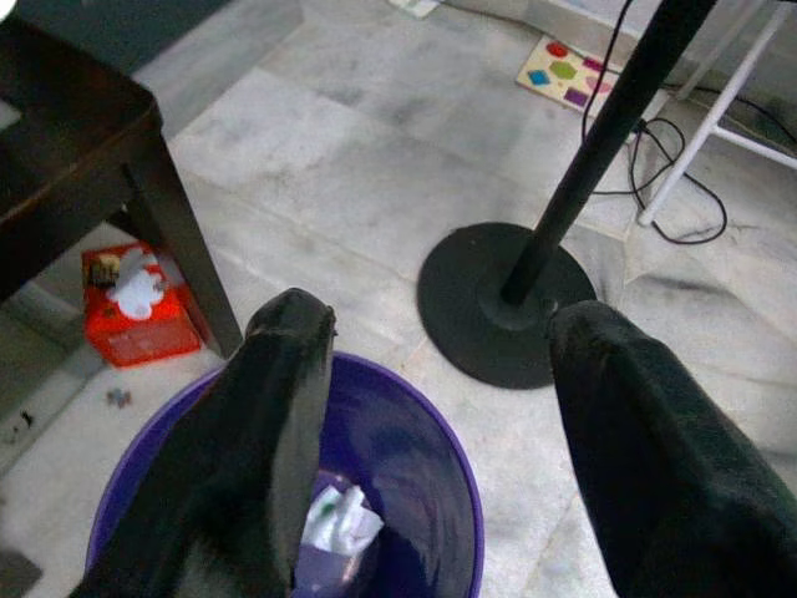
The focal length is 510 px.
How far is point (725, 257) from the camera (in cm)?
89.3
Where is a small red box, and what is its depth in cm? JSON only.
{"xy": [137, 318], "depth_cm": 60.6}
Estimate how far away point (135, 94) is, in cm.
34.3
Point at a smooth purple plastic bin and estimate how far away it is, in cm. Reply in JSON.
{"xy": [389, 442], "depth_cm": 50.9}
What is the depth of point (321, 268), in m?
0.796
